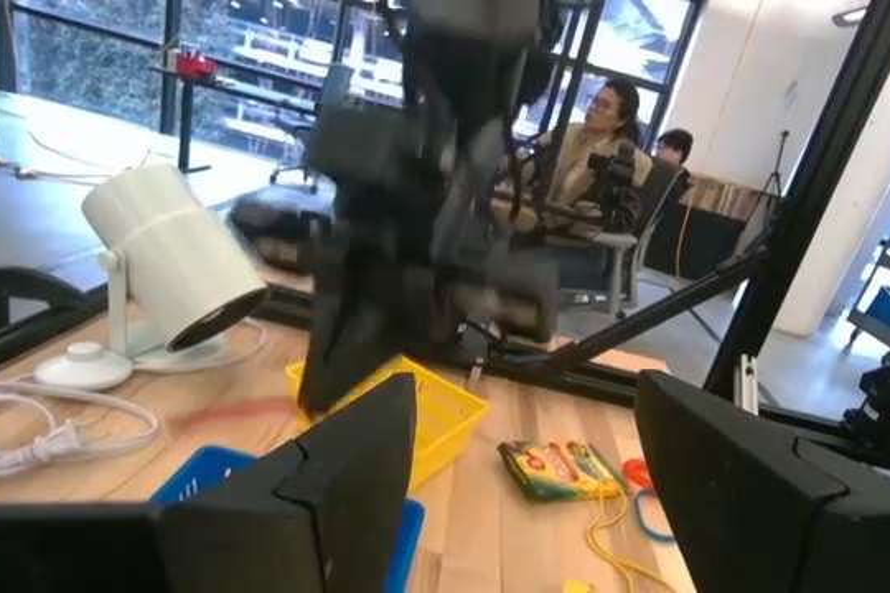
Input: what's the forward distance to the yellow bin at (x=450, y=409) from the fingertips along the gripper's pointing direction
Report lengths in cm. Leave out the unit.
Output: 34.3
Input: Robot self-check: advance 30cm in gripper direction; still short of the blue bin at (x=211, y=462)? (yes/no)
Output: no
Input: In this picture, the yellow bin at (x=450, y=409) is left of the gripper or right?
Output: left
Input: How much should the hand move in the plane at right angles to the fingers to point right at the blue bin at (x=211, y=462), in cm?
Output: left: 18.9 / down: 16.2
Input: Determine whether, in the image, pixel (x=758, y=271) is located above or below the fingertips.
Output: above
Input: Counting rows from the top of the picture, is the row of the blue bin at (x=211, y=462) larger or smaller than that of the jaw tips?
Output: larger
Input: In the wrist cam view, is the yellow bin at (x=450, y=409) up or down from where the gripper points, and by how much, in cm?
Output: down: 21.2
